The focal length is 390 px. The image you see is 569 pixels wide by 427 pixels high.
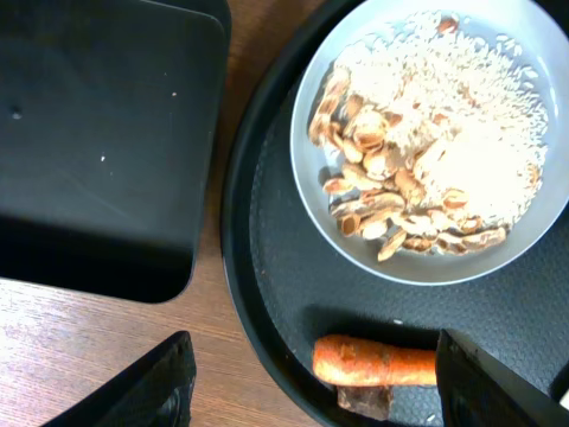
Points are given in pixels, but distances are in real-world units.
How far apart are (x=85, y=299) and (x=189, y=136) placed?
13.9cm

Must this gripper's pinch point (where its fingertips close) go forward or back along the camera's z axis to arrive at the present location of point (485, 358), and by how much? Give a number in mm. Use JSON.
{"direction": "back", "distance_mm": 23}

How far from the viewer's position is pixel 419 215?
24.9 cm

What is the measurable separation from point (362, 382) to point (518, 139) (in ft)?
0.633

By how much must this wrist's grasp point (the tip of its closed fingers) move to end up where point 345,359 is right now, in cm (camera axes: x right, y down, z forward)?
(3.4, 6.6, 16.4)

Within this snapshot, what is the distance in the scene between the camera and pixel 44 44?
0.827 feet

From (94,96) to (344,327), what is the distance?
229 mm

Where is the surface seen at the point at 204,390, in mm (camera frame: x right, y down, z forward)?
(-60, 134, 295)

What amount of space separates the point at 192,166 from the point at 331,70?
4.29 inches

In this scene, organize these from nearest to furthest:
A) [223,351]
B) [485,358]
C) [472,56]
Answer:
1. [485,358]
2. [472,56]
3. [223,351]

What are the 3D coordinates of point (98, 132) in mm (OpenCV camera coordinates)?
(-120, -53, 260)

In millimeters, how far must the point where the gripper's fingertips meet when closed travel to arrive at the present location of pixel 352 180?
164

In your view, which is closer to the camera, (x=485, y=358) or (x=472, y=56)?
(x=485, y=358)

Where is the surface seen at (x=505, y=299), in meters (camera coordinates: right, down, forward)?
(0.162, 0.063, 0.268)

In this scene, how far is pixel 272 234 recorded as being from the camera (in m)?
0.267

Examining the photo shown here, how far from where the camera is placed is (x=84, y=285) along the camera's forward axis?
0.280 metres

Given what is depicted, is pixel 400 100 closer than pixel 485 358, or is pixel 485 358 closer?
pixel 485 358

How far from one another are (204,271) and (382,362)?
13.9 cm

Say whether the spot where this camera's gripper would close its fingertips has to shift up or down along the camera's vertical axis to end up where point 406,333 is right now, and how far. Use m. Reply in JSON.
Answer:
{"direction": "down", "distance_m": 0.055}

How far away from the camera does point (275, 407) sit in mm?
295

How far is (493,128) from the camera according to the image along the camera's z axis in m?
0.230

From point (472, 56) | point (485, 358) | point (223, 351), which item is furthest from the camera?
point (223, 351)

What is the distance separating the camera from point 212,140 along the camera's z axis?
0.256m

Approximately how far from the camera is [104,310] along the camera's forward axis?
28.6cm

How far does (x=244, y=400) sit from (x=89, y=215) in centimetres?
17.5

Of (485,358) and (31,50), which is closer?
(485,358)

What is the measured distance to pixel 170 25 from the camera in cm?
24.6
